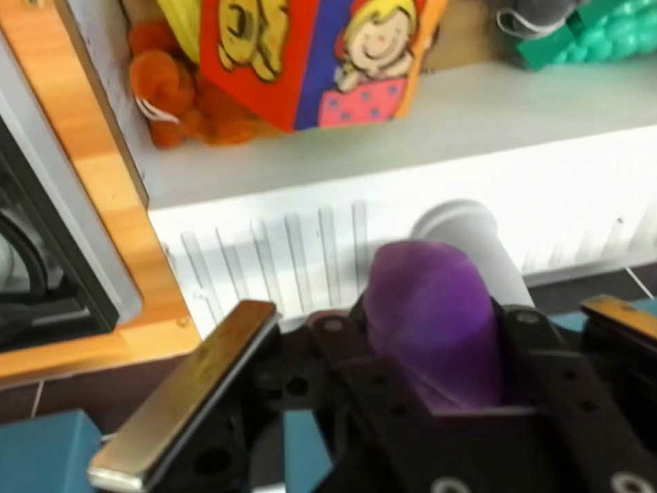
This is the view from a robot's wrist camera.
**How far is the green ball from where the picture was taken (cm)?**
I can't tell, because I don't see any green ball.

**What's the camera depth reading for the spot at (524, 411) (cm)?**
roughly 9.5 centimetres

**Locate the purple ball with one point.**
(429, 315)

